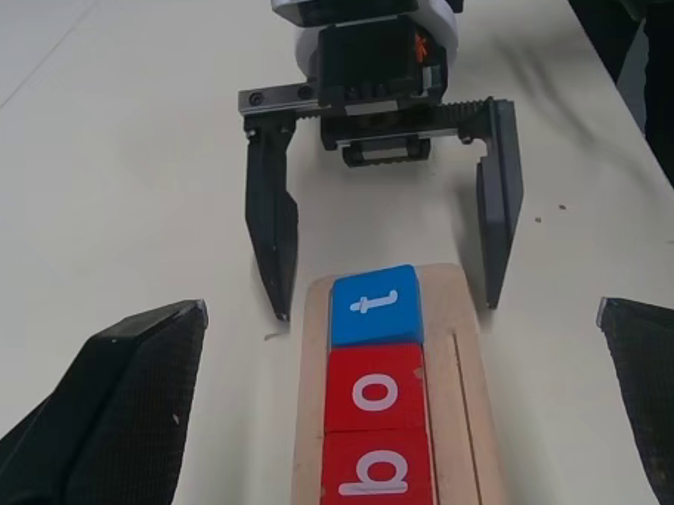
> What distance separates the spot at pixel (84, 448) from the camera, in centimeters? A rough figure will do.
Approximately 6cm.
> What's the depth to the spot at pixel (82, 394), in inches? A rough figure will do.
Approximately 3in.
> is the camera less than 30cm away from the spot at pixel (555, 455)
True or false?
True.
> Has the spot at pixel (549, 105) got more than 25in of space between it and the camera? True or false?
False.
